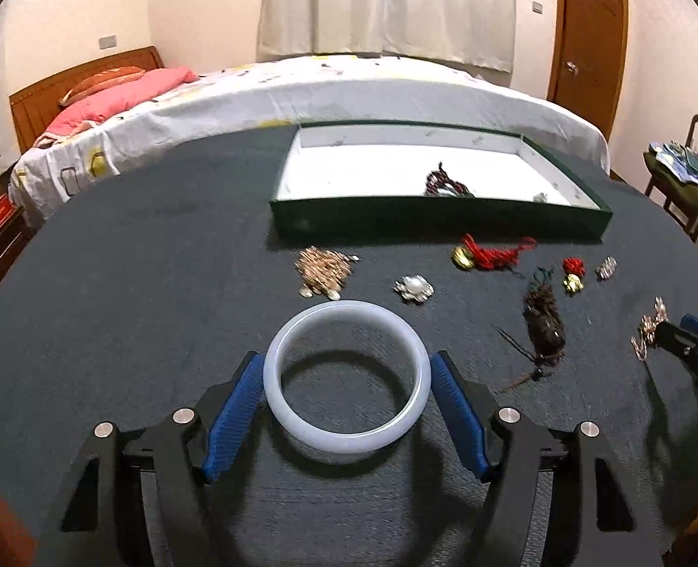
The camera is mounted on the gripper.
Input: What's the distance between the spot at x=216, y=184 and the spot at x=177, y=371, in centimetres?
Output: 22.8
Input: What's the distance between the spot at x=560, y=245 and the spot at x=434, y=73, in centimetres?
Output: 73.1
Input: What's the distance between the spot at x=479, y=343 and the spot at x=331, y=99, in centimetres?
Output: 55.7
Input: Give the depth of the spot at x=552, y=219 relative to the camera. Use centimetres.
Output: 21.3
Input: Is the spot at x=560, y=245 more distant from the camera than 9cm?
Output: yes
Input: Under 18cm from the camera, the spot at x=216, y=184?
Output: no
